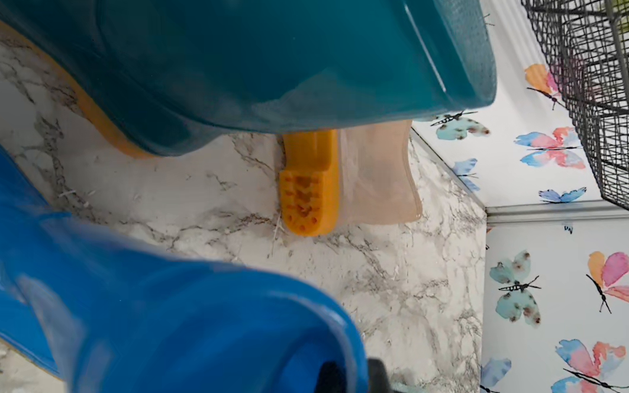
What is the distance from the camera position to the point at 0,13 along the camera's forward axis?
0.261 metres

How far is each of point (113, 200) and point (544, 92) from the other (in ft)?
1.850

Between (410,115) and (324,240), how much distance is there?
0.325 metres

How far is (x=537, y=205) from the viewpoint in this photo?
2.831 feet

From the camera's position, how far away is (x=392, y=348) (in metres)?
0.598

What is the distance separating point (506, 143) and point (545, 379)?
0.441 meters

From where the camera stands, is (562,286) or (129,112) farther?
(562,286)

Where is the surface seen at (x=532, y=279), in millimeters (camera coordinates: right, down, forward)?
(474, 164, 855)

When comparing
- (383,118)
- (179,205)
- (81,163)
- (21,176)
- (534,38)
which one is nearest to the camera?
(383,118)

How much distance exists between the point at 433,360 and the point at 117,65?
0.635m

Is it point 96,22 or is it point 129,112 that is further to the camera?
point 129,112

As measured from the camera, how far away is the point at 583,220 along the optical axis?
0.820 m

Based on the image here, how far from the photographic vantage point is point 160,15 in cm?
20.4

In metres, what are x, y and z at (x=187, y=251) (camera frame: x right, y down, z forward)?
(-0.110, 0.043, 0.369)

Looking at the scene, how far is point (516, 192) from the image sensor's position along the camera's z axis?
0.843 metres

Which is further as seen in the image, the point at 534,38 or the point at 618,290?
the point at 618,290

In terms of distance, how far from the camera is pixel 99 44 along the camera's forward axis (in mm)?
262

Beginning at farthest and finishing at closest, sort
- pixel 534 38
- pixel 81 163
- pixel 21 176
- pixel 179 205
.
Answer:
1. pixel 534 38
2. pixel 179 205
3. pixel 81 163
4. pixel 21 176

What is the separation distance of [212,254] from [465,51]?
0.972 ft

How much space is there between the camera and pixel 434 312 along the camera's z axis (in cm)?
70.3

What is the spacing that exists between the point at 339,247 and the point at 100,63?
0.338m

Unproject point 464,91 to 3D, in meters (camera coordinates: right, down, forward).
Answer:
(0.066, -0.043, 0.167)

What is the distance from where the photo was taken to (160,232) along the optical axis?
1.149ft
